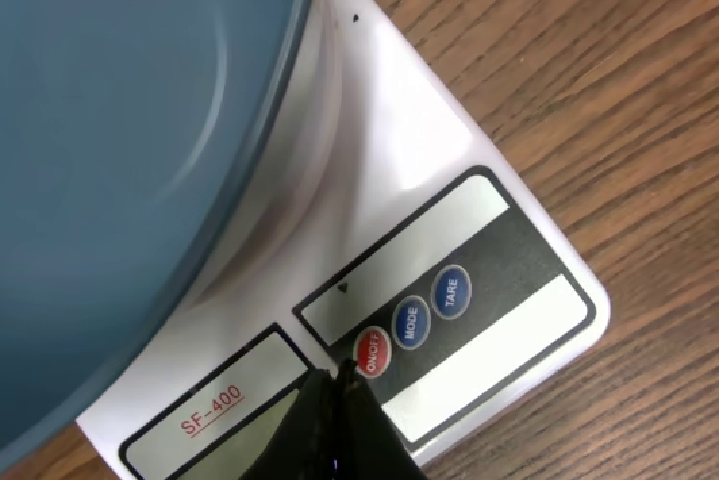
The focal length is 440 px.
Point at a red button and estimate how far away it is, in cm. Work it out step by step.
Position in the image: (372, 352)
Endpoints: (372, 326), (372, 377)
Size in the image = 377 - 326 = 51 px
True size: about 1.6 cm
Distance from the camera = focal length * true size / size in the image = 440 * 1.6 / 51 = 13.8 cm
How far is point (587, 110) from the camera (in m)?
0.136
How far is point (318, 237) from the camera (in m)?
0.125
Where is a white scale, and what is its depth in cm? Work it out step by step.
Position in the image: (396, 262)
Endpoints: (100, 452), (490, 141)
Size in the image = sqrt((490 - 100)^2 + (452 - 141)^2) = 499 px
True size: about 15.1 cm
Distance from the camera = focal length * true size / size in the image = 440 * 15.1 / 499 = 13.3 cm
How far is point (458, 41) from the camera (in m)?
0.141
